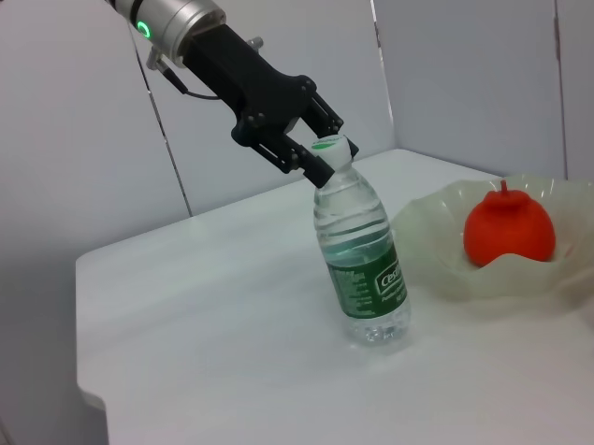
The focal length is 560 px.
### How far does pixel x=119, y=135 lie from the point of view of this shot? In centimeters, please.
90.3 cm

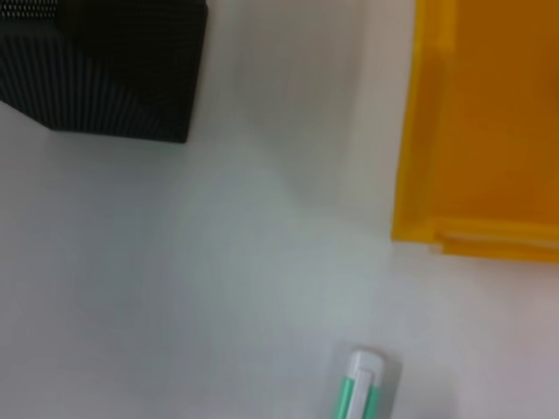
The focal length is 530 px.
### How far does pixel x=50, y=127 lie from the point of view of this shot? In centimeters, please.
25.8 cm

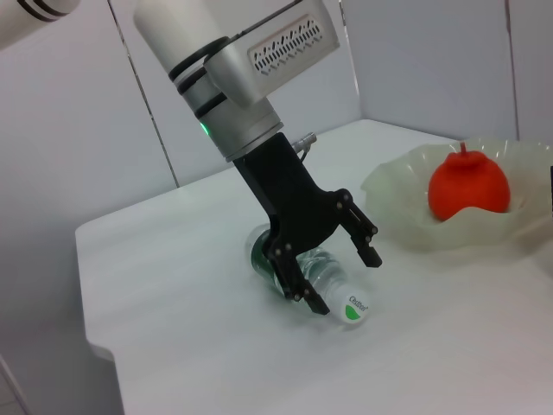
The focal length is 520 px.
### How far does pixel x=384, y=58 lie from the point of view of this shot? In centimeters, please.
94.2 cm

